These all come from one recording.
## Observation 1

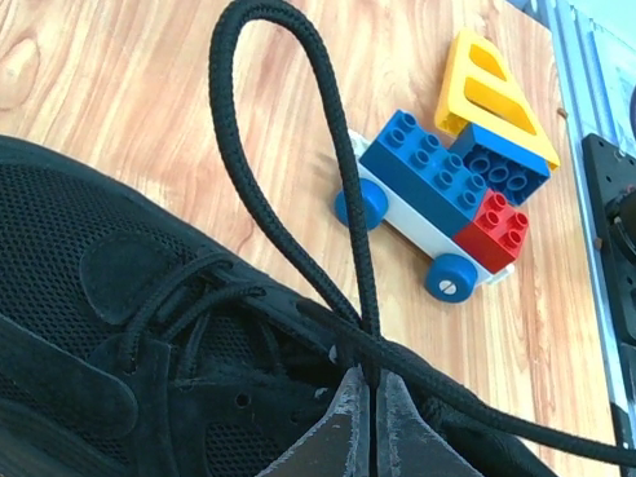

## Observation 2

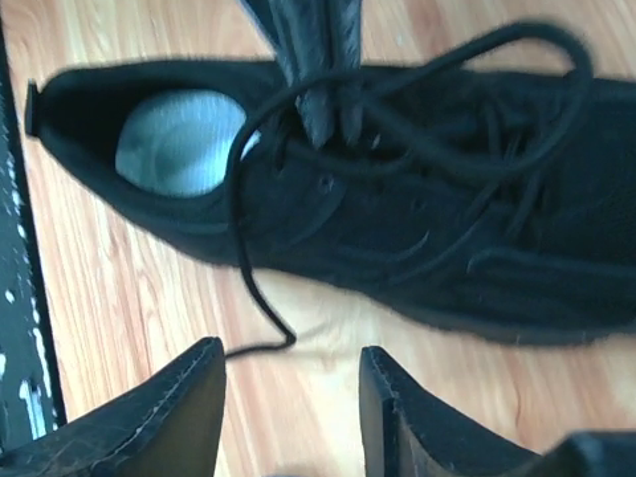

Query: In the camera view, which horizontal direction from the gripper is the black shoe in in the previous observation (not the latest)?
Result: left
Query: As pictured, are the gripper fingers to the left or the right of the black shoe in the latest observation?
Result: left
